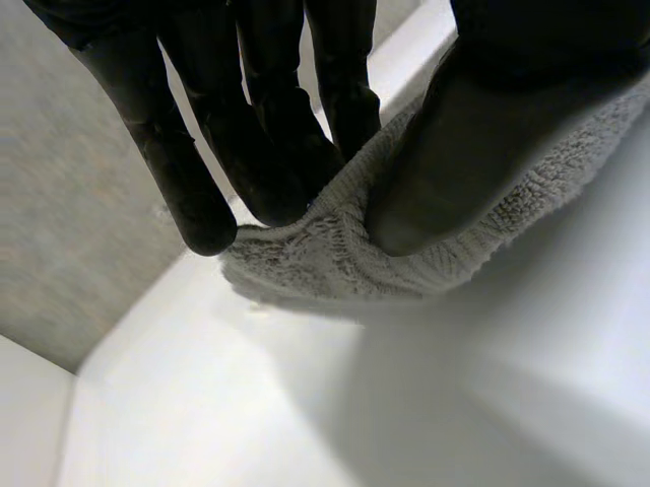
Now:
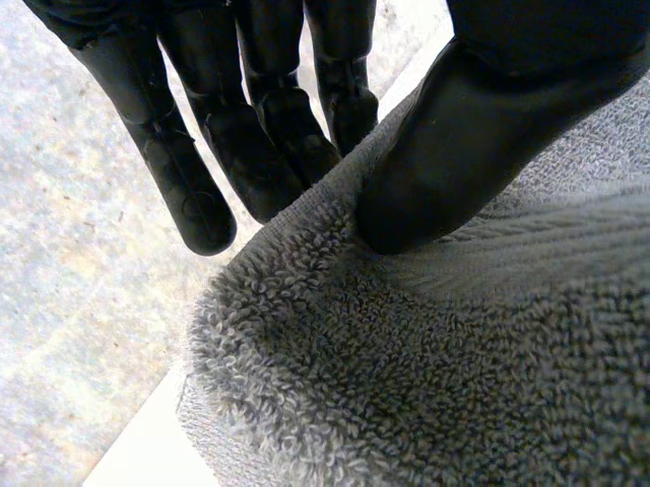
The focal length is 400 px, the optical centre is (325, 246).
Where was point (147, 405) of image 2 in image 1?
[145, 295]
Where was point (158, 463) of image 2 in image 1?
[154, 319]
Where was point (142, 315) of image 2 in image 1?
[145, 236]
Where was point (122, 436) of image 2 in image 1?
[128, 314]
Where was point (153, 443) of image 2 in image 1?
[150, 312]
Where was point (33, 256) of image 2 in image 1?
[76, 190]
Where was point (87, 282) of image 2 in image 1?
[110, 211]
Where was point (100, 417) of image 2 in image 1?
[114, 300]
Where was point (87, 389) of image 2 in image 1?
[107, 281]
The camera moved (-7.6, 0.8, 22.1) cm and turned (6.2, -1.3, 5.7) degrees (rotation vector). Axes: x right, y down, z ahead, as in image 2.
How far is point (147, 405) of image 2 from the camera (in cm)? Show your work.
Match in image 1: (145, 295)
Lens distortion: small
Corrected for the turn = (145, 295) rotated by (-6.2, 1.3, -5.7) degrees = (160, 356)
Shift in y = 356 − 405 = -49 px
Pixels from centre = 356 − 246 = 110 px
Depth = (focal length × move down − pixels from centre × move ahead) / shift = (400 × 0.8 − 110 × 22.1) / (-49) = (320 − 2431) / (-49) = -2111 / (-49) = 43.1 cm
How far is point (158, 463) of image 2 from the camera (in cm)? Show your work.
Match in image 1: (154, 319)
Lens distortion: small
Corrected for the turn = (154, 319) rotated by (-6.2, 1.3, -5.7) degrees = (170, 381)
Shift in y = 381 − 463 = -82 px
Pixels from centre = 381 − 246 = 135 px
Depth = (focal length × move down − pixels from centre × move ahead) / shift = (400 × 0.8 − 135 × 22.1) / (-82) = (320 − 2983.5) / (-82) = -2663.5 / (-82) = 32.5 cm
